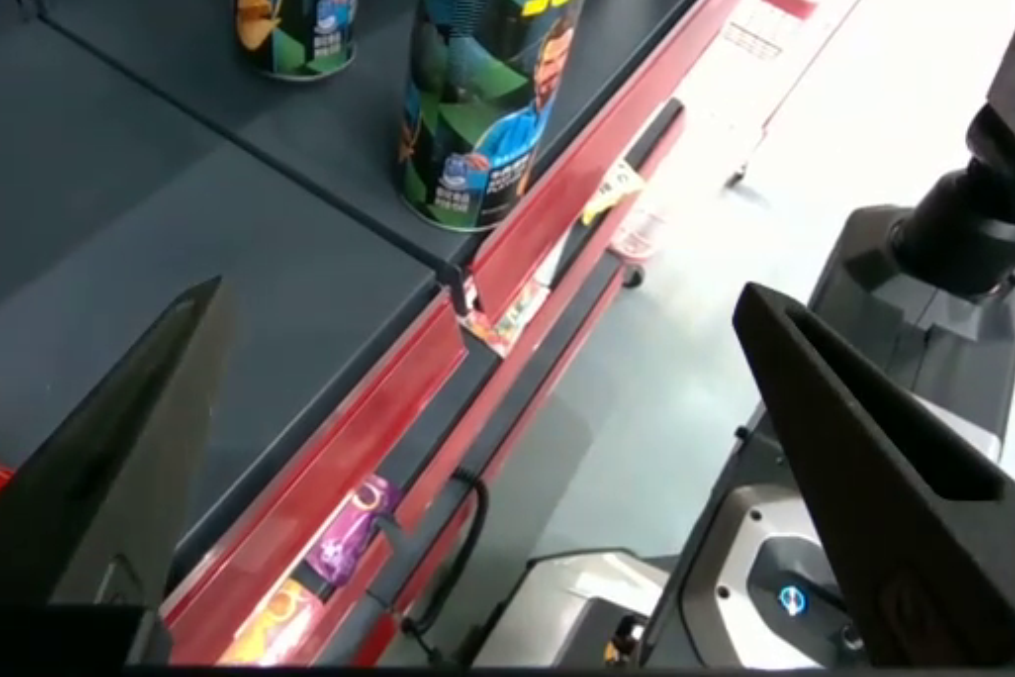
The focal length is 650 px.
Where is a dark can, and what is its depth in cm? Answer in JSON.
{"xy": [495, 12], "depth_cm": 23.1}
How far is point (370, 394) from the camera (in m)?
0.28
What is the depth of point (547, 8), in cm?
23.7
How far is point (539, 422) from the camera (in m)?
1.33
